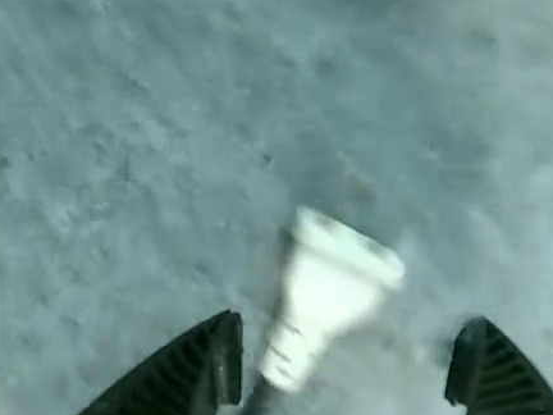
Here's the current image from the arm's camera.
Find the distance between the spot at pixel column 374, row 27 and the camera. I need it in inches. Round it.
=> About 5 in.
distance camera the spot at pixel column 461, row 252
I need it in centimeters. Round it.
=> About 13 cm.
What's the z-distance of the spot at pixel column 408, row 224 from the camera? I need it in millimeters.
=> About 128 mm.
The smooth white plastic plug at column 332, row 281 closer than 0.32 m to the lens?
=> Yep.
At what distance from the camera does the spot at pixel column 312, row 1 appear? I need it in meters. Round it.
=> About 0.12 m.
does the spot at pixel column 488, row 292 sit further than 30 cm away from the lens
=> Nope.
